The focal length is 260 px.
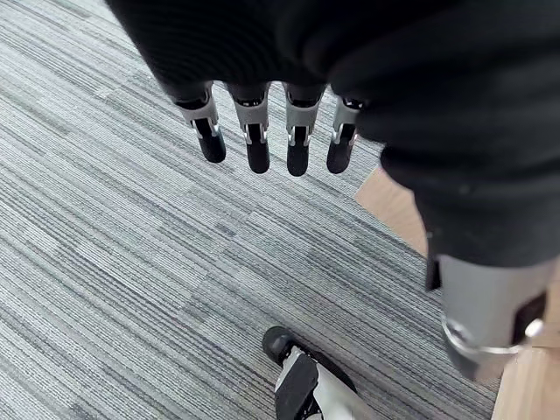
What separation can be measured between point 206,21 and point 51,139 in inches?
29.70

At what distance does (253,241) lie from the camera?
0.556 m

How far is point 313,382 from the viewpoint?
0.319 meters

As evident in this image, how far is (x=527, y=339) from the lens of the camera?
51 mm

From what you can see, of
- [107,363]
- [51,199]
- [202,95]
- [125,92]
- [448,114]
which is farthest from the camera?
[125,92]

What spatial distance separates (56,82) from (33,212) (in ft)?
1.144

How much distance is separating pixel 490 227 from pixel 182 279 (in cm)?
53.7

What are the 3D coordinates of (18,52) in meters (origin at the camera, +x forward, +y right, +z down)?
(0.677, -0.701, -0.426)

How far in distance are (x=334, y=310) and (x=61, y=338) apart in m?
0.488

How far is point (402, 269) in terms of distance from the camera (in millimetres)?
564

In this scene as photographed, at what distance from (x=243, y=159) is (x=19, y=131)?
0.507 m

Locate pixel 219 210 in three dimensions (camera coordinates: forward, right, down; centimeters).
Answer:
(57.4, -14.9, -1.4)

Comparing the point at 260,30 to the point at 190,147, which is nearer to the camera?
the point at 260,30

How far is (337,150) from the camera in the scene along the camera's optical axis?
0.457 feet

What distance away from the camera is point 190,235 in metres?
0.547

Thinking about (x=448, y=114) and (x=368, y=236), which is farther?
(x=368, y=236)

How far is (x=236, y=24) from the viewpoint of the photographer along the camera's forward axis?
6.1cm

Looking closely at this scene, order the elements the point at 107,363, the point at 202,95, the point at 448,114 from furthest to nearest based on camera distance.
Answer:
the point at 107,363 → the point at 202,95 → the point at 448,114

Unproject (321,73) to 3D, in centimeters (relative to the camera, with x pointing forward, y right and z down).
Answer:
(6.0, 0.7, -3.2)

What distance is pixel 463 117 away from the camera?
4.2 cm

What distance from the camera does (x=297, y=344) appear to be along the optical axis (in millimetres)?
484

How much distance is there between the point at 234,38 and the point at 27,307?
64.5 cm

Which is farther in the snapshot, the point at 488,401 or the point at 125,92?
the point at 125,92
